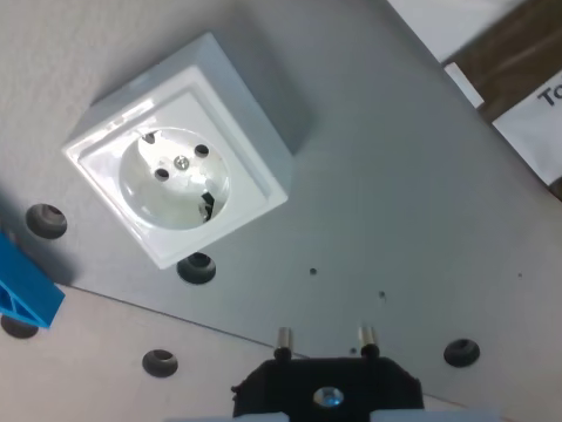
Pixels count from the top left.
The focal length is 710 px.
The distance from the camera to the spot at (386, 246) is 329 mm.
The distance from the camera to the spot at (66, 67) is 296 mm.
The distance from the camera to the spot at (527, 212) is 320 mm.
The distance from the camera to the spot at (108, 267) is 336 mm.
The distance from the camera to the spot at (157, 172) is 284 mm.
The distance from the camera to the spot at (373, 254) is 331 mm.
